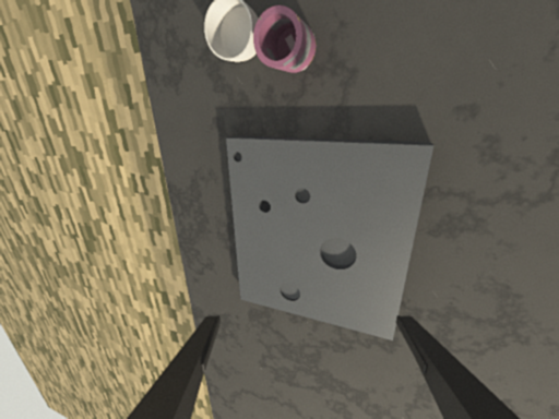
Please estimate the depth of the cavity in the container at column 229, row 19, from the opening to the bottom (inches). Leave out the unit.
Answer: 0.7
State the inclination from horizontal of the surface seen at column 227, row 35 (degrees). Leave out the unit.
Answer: 0
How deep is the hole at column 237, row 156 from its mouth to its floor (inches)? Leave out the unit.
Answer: 0.2
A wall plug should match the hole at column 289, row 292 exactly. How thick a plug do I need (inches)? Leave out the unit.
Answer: 0.9
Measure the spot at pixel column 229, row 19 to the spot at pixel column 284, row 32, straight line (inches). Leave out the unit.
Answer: 1.8
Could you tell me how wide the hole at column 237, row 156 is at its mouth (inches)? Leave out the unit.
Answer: 0.4
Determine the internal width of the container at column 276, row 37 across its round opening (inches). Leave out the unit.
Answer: 1.0
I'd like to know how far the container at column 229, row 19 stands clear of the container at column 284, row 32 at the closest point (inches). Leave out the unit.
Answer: 0.4
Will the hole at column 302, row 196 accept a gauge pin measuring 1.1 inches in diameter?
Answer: no
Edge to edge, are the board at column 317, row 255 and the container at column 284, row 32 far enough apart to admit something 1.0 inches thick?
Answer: yes
